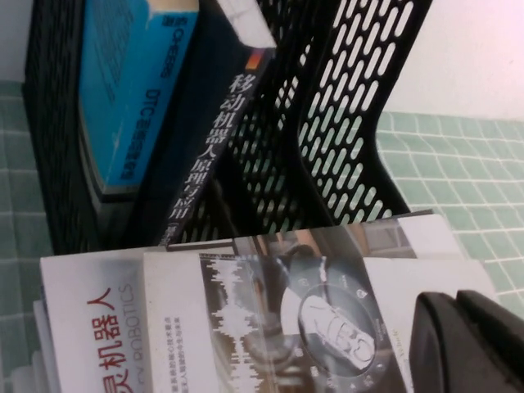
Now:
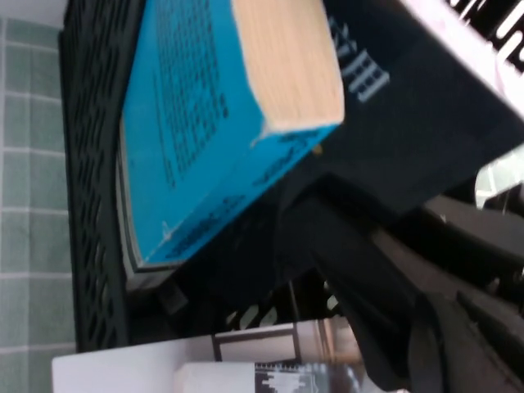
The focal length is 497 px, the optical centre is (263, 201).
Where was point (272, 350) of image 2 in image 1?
[214, 251]
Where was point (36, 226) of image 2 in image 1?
[19, 225]
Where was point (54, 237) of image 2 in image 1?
[36, 232]
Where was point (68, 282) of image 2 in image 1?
hidden
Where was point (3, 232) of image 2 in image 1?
out of view
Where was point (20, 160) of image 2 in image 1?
[1, 175]
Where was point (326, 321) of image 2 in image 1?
[258, 232]
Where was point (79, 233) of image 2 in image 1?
[56, 220]
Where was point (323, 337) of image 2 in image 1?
[256, 242]
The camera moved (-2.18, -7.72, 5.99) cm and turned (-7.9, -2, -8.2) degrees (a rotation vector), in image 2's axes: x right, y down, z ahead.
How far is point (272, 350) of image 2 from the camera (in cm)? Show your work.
Same point in image 1: (214, 251)
Lens distortion: small
With the camera's turn undone = (214, 251) rotated by (7.9, 2, 8.2) degrees = (230, 176)
Disparity in y = 176 - 350 = -174 px
Pixels from centre = 176 - 201 = -25 px
Depth = (focal length * move down - pixels from centre * move ahead) / disparity = (497 * (-7.72) - (-25) * 5.99) / (-174) = (-3836.84 - (-149.75)) / (-174) = -3687.09 / (-174) = 21.2 cm
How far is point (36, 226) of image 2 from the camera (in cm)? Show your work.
Same point in image 1: (19, 225)
Lens distortion: small
With the camera's turn undone = (19, 225) rotated by (7.9, 2, 8.2) degrees = (42, 123)
Disparity in y = 123 - 226 = -103 px
Pixels from centre = 123 - 201 = -78 px
Depth = (focal length * move down - pixels from centre * move ahead) / disparity = (497 * (-7.72) - (-78) * 5.99) / (-103) = (-3836.84 - (-467.22)) / (-103) = -3369.62 / (-103) = 32.7 cm
